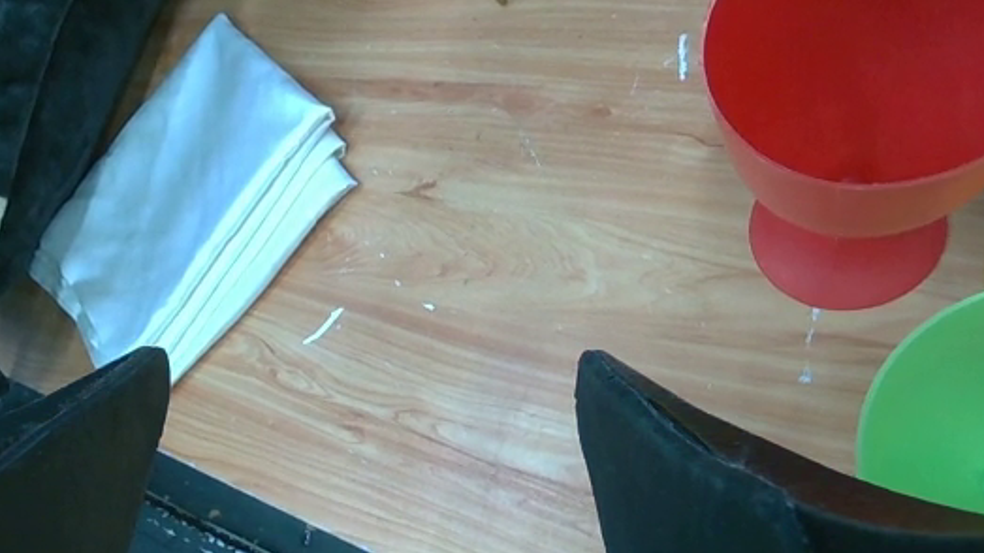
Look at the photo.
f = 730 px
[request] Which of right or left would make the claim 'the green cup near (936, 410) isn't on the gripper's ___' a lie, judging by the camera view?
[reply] Right
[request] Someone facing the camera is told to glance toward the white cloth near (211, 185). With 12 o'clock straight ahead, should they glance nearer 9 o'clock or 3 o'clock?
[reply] 3 o'clock
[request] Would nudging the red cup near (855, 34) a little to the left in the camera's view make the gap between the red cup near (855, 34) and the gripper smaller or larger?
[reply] Smaller
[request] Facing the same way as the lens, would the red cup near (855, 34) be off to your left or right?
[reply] Right
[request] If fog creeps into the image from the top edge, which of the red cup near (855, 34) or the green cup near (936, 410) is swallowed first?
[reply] The red cup
